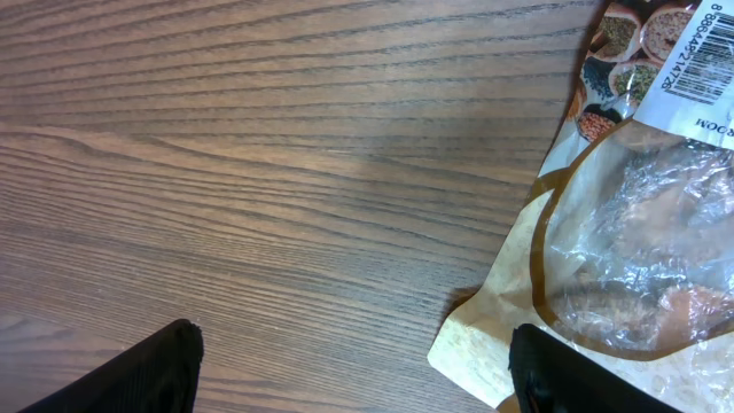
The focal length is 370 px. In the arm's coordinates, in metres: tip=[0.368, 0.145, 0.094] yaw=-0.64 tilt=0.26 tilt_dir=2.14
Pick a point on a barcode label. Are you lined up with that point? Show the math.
Barcode label: pixel (702, 82)
Where the gripper would land: (412, 210)
Offset right in the image ≈ 0.091 m
Offset up in the image ≈ 0.062 m
Image right, in the arm's axes = (cos(yaw), sin(yaw)) = (cos(-0.64), sin(-0.64)) = (0.802, -0.597)
Image up, in the arm's axes = (-sin(yaw), cos(yaw)) = (0.597, 0.802)
Move = offset right × image right + offset up × image up = 0.091 × (0.802, -0.597) + 0.062 × (0.597, 0.802) = (0.110, -0.005) m
New position = tip + move = (0.368, 0.145) + (0.110, -0.005) = (0.478, 0.140) m
Length of the move = √(0.110² + (-0.005)²) = 0.110 m
Lined up (within 0.02 m)? 0.110 ≥ 0.02, so no
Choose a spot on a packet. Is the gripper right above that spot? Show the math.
Packet: pixel (613, 271)
Where the gripper would land: (412, 210)
Offset right in the image ≈ 0.086 m
Offset up in the image ≈ -0.012 m
Image right, in the arm's axes = (cos(yaw), sin(yaw)) = (cos(-0.64), sin(-0.64)) = (0.802, -0.597)
Image up, in the arm's axes = (-sin(yaw), cos(yaw)) = (0.597, 0.802)
Move = offset right × image right + offset up × image up = 0.086 × (0.802, -0.597) + (-0.012) × (0.597, 0.802) = (0.062, -0.061) m
New position = tip + move = (0.368, 0.145) + (0.062, -0.061) = (0.430, 0.084) m
Length of the move = √(0.062² + (-0.061)²) = 0.087 m
Lined up (within 0.02 m)? 0.087 ≥ 0.02, so no
